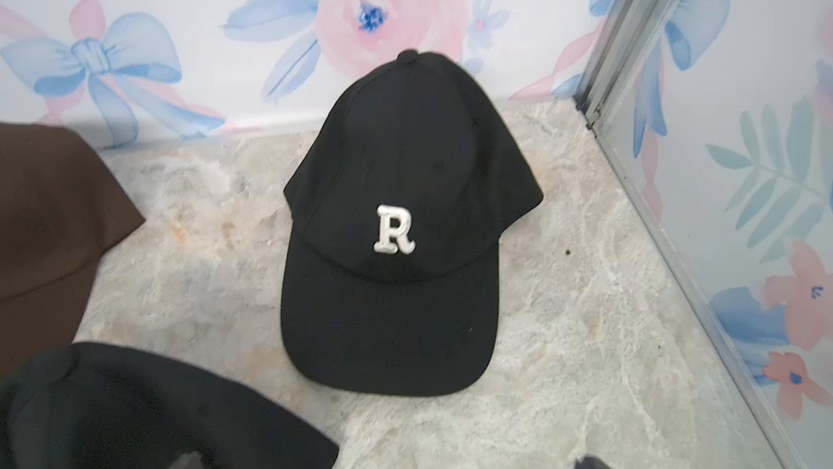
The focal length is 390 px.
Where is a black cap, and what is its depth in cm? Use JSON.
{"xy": [413, 182], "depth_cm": 27.8}
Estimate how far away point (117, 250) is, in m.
0.34
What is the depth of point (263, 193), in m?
0.38
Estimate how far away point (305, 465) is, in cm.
24.5
